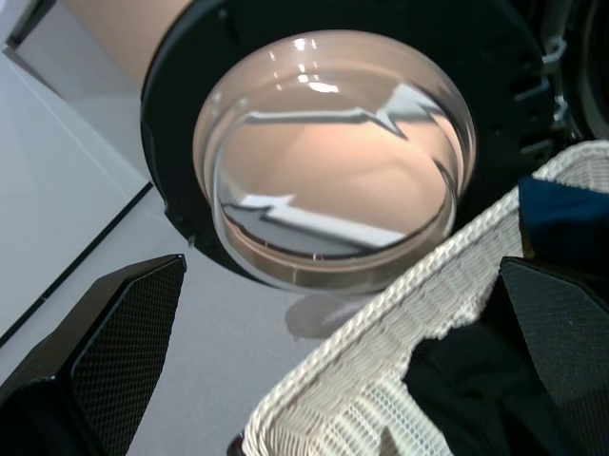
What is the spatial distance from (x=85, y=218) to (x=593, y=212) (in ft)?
5.595

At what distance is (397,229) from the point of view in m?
0.362

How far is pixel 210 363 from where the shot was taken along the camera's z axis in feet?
2.890

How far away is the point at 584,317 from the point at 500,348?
0.228 metres

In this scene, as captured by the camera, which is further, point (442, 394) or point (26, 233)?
point (26, 233)

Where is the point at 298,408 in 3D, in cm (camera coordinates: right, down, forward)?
(-0.4, 14.8, 31.0)

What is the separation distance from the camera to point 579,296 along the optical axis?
77 millimetres

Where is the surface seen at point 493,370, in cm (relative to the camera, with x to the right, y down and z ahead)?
(13.9, 10.2, 27.0)

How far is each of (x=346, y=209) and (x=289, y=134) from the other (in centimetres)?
8.8

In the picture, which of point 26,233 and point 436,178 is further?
point 26,233

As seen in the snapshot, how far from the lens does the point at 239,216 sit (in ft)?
1.215

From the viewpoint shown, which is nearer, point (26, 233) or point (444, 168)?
point (444, 168)

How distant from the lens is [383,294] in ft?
1.077

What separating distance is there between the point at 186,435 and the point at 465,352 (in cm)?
71.1

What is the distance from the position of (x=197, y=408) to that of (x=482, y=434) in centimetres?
70.6

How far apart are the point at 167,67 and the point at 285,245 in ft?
0.649

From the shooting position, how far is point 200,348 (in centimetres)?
92.8

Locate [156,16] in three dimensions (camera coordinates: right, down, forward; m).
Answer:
(-0.245, -0.361, 0.616)

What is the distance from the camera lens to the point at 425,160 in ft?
1.095

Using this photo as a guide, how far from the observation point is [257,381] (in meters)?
0.789

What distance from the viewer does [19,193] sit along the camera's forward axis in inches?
53.84
